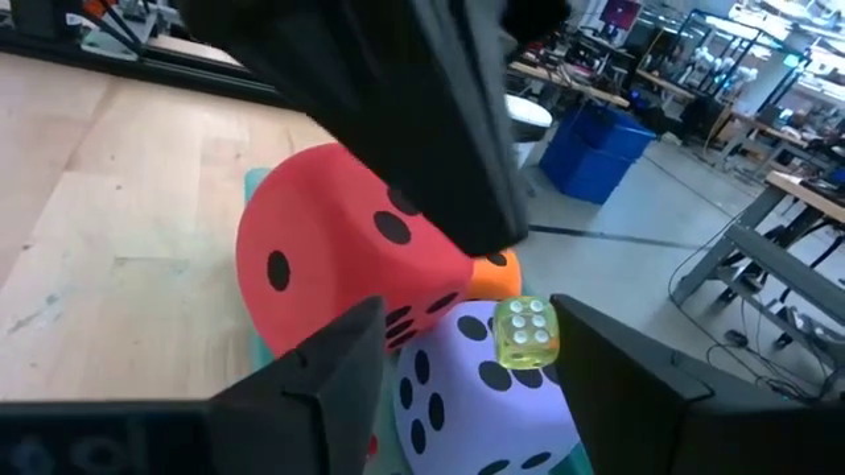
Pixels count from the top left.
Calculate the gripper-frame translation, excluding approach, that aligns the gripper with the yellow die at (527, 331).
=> Needs 0.6 in to the right and 0.1 in down to point at the yellow die at (527, 331).
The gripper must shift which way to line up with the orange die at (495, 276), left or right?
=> For the orange die at (495, 276), it's right.
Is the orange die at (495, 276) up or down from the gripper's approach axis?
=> To aim directly at the orange die at (495, 276), the end effector must shift, in its own frame, down.
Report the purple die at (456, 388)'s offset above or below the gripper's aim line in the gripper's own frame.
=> The gripper's vertical error to the purple die at (456, 388), expressed in its own frame, is 3.1 in down.
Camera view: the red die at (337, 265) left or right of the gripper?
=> Left, as far as I can tell.
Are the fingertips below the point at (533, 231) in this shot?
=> Yes.
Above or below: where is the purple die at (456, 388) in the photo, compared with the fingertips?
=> In the photo, the purple die at (456, 388) is below the fingertips.
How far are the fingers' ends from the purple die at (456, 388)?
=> About 4.1 in.
